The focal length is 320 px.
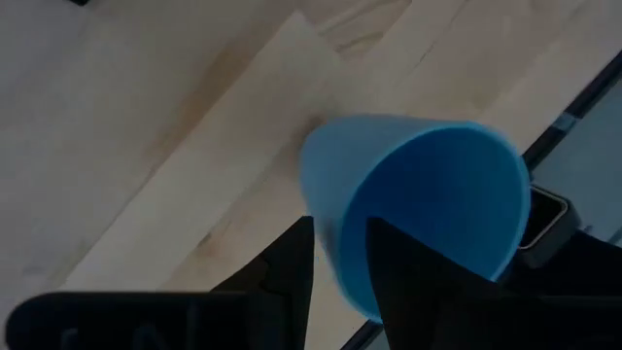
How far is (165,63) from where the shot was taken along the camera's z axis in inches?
6.32

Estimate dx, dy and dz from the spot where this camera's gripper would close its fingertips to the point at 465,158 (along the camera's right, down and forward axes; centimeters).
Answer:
(5.5, -2.7, 2.6)

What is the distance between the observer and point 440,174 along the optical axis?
0.152m

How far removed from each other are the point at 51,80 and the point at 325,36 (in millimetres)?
139

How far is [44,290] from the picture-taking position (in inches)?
7.04

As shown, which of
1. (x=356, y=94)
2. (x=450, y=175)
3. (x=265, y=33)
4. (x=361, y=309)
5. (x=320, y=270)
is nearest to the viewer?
(x=361, y=309)

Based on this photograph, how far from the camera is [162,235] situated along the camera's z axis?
18.8 cm

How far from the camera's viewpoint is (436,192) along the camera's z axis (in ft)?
0.511

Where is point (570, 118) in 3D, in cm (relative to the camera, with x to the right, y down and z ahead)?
(20.9, -4.9, 25.2)

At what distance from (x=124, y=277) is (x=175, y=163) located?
0.259 feet

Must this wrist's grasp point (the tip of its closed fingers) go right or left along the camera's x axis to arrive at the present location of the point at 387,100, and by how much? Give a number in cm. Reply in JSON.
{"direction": "right", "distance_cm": 3.7}

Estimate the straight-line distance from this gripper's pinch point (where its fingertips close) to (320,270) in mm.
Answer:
132

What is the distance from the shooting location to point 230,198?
0.193 metres

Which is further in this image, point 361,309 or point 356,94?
point 356,94

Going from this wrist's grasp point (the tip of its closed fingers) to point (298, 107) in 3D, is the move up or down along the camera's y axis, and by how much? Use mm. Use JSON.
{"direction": "up", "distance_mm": 61}

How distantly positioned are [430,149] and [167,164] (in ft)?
0.461

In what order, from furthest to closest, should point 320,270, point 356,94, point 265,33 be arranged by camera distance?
point 320,270
point 356,94
point 265,33

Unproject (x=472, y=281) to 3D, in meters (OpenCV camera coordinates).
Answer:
(0.031, 0.020, 0.061)

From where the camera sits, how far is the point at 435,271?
65 millimetres

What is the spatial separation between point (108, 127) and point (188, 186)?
0.165 feet

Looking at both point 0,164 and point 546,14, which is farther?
point 546,14

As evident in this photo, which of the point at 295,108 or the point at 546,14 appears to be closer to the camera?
the point at 295,108

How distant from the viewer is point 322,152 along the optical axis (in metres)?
0.152

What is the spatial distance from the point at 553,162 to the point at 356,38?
8.16 inches

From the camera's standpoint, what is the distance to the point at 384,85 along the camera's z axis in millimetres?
197

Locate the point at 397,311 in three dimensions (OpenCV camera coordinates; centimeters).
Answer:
(2.0, 3.3, 7.7)

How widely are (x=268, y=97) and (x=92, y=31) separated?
0.089 metres
